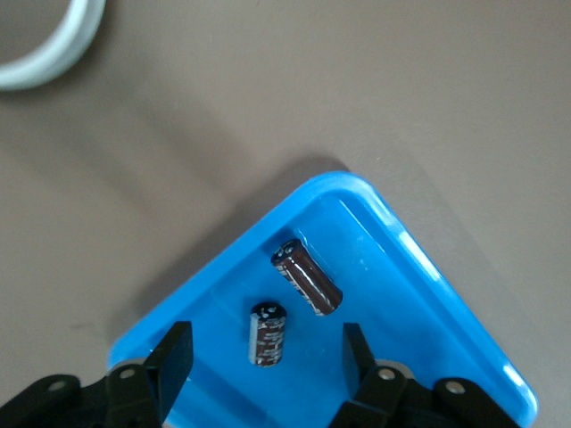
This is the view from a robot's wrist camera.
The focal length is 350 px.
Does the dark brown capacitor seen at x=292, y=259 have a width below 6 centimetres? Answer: Yes.
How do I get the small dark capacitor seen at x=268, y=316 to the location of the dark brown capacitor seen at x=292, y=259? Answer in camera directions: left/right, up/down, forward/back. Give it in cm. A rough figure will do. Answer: 2 right, 5 up, 2 back
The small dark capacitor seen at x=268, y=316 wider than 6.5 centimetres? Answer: No.
